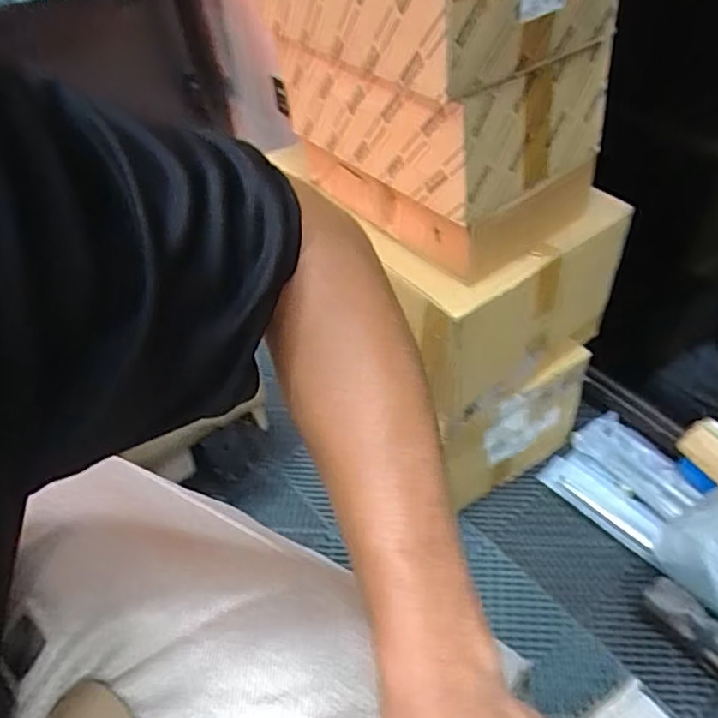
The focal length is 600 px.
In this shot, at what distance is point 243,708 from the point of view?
1.005 feet

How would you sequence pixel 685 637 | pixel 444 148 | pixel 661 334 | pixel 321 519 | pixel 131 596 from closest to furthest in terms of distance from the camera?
pixel 131 596, pixel 444 148, pixel 685 637, pixel 321 519, pixel 661 334

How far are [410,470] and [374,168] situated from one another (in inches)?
22.90

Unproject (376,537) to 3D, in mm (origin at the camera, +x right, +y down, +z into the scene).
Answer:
(9, 79, 264)

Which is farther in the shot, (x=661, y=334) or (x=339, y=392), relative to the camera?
(x=661, y=334)

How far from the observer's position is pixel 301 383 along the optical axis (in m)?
0.288

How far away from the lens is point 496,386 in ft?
2.889

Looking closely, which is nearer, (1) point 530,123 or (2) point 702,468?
(1) point 530,123

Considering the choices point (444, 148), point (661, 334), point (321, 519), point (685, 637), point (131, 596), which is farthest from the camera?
point (661, 334)

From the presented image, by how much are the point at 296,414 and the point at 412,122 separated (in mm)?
482

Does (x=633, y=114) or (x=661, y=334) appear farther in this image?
(x=661, y=334)

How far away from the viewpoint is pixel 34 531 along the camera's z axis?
1.219ft

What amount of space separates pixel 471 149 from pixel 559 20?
0.550 feet

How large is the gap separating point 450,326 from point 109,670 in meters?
0.515

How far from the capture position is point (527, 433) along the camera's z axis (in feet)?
3.407

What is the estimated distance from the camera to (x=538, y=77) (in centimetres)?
64.0

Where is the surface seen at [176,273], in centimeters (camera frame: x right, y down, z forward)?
(-6.9, -3.3, 24.2)

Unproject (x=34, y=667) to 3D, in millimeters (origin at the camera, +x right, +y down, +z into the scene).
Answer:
(-168, 162, 330)

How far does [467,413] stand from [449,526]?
616 mm

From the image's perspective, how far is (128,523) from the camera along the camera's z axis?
396 mm

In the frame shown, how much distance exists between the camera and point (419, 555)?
258 millimetres

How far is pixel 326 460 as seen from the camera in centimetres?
28.6

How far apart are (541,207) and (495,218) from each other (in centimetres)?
8.6
